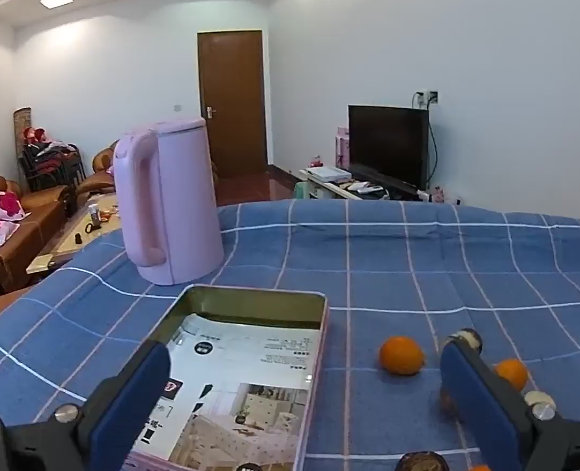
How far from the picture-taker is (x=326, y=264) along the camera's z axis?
0.459m

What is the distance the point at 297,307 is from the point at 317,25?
3.127m

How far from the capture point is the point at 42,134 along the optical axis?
10.046 feet

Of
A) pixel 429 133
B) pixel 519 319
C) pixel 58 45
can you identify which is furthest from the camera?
pixel 58 45

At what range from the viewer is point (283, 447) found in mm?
202

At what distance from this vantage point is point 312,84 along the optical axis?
298.4 centimetres

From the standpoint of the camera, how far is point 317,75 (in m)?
2.875

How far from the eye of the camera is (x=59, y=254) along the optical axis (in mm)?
1369

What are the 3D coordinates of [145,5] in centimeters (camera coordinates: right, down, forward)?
(-192.3, -302.7, 319.9)

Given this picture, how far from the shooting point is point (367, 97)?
86.54 inches

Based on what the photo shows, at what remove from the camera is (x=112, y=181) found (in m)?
2.955

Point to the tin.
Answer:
(308, 397)

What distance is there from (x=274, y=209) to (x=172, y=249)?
186 millimetres

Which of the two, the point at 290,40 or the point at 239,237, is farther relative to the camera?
the point at 290,40

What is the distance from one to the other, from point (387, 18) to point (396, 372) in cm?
223.3

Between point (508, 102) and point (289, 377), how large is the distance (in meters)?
1.499

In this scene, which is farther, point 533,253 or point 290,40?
point 290,40

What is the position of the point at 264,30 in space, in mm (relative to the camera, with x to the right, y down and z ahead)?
(-388, -2862, 3919)
